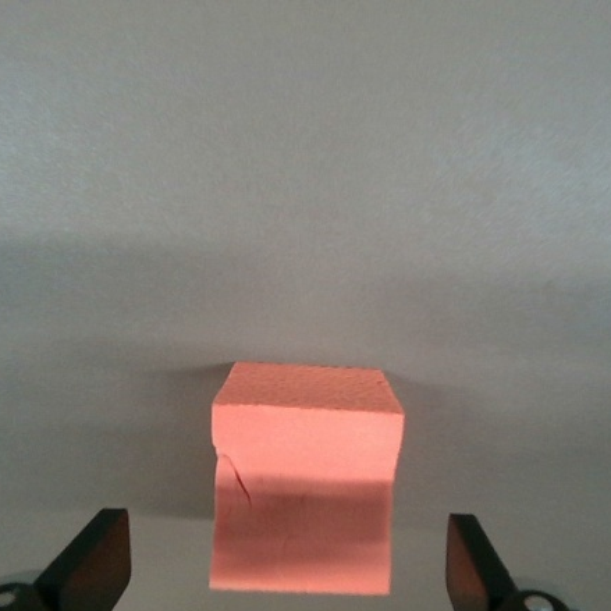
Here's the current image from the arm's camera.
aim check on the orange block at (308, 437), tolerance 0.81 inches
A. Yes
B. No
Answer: B.
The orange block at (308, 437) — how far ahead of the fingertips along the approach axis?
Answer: 0.7 centimetres.
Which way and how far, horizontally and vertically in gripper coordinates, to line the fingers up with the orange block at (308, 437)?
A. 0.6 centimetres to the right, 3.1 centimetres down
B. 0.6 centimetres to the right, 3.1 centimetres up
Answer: B.
